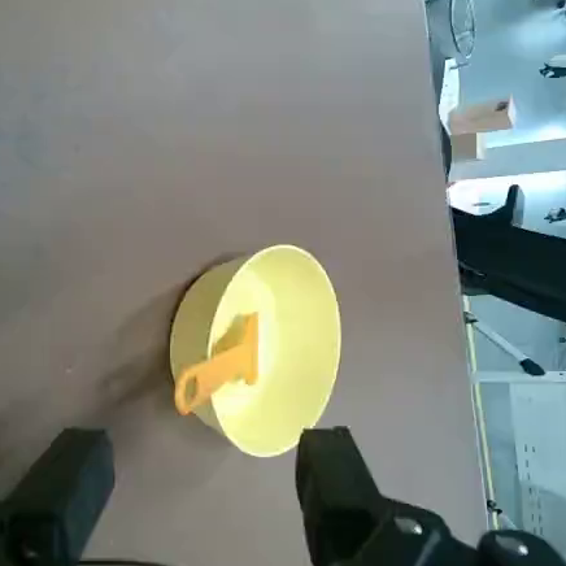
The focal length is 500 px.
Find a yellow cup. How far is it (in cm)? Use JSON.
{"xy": [277, 294], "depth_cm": 33.1}
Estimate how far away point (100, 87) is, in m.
0.244
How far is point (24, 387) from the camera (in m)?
0.220
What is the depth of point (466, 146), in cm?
180.2
